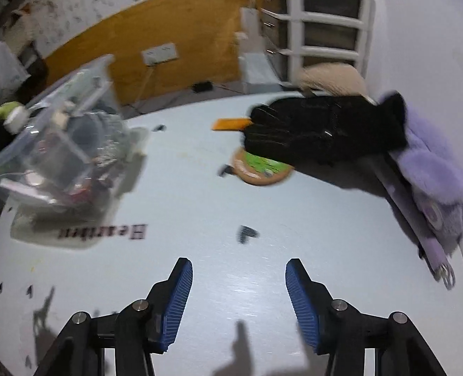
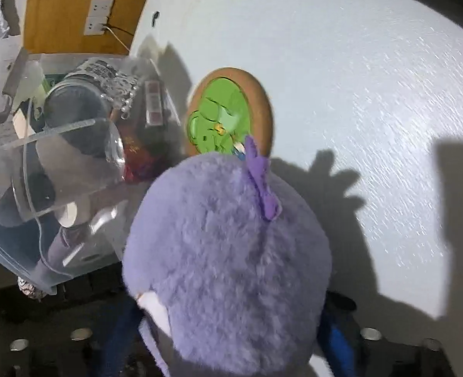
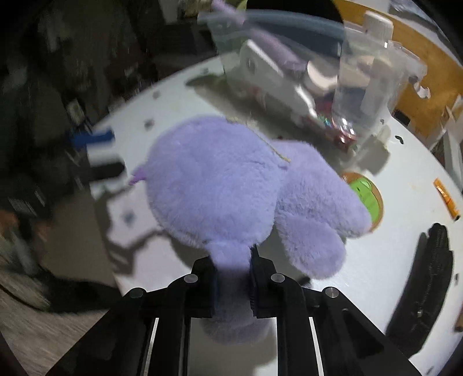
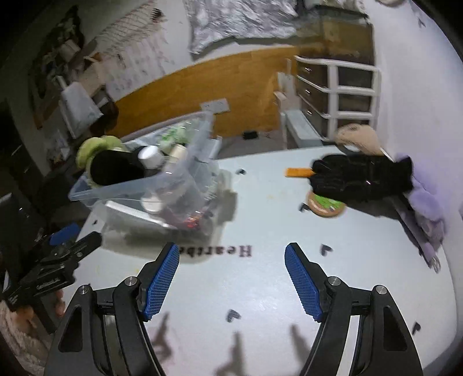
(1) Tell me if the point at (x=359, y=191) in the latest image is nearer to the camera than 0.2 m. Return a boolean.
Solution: False
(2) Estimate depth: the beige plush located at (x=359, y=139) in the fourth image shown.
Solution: 0.397 m.
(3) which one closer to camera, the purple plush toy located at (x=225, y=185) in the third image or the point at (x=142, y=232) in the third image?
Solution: The purple plush toy located at (x=225, y=185) in the third image.
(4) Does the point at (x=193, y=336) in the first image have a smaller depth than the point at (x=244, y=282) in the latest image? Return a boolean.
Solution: True
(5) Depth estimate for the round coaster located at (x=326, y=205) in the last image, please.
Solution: 0.361 m.
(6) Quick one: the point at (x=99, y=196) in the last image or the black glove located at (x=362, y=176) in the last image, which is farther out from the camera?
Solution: The black glove located at (x=362, y=176) in the last image.
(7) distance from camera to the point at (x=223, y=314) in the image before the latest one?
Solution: 0.085 m.
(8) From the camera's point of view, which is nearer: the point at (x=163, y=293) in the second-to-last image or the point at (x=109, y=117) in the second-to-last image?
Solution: The point at (x=163, y=293) in the second-to-last image.
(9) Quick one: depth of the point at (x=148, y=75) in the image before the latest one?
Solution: 1.630 m.
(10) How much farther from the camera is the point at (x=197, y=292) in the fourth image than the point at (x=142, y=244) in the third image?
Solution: 0.066 m.
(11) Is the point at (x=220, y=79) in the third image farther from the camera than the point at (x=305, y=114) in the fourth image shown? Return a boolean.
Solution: False
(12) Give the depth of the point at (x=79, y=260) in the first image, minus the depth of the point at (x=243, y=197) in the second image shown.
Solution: 0.194 m.
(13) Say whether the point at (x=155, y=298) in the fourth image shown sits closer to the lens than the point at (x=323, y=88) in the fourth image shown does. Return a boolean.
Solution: True
